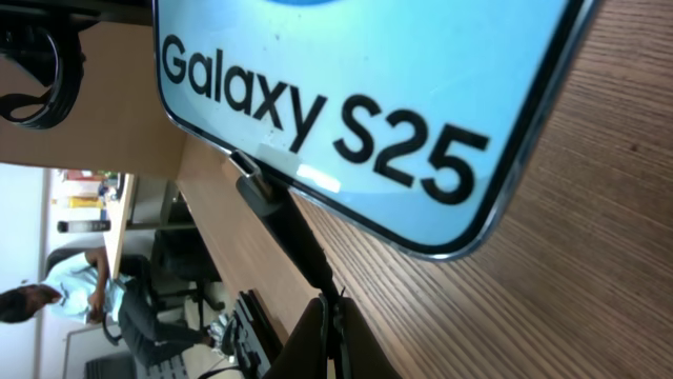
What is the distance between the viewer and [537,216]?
0.20 metres

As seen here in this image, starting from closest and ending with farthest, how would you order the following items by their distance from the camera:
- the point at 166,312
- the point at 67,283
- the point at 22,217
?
the point at 22,217 < the point at 67,283 < the point at 166,312

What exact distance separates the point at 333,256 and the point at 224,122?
28.4 cm

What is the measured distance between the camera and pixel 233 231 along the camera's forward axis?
508mm

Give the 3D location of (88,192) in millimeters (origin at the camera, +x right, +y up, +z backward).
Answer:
(-1406, -20, -1944)

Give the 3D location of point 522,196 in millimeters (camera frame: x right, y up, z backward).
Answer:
(113, -5, -204)

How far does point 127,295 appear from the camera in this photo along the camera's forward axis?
208.7 centimetres

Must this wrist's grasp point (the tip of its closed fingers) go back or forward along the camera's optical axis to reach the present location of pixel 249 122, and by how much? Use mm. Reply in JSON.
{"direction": "back", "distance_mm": 39}

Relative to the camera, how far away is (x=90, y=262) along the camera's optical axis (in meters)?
2.16

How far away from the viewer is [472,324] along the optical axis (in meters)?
0.22

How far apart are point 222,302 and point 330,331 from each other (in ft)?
8.21

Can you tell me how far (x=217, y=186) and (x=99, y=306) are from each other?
88.57 inches

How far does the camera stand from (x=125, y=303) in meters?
2.11

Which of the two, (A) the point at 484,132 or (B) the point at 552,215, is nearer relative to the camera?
(A) the point at 484,132

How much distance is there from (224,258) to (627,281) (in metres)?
0.49

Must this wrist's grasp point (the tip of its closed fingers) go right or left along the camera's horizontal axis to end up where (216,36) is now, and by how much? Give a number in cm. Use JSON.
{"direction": "left", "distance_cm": 1.9}

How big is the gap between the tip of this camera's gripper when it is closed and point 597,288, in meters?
0.16

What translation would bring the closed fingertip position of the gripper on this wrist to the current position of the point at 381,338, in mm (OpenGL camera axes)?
(40, -90, -188)

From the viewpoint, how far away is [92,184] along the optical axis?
75.36 inches

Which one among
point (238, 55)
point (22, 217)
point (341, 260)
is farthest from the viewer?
point (22, 217)

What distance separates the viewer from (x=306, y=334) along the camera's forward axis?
70 millimetres

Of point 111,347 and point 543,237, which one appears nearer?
point 543,237

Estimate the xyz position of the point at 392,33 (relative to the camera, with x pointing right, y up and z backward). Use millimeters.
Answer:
(7, 17, -37)

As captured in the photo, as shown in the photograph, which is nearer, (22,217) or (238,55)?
(238,55)

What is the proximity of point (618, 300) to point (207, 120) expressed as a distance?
8.13 inches

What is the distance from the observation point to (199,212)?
0.63 m

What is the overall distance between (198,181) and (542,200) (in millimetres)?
573
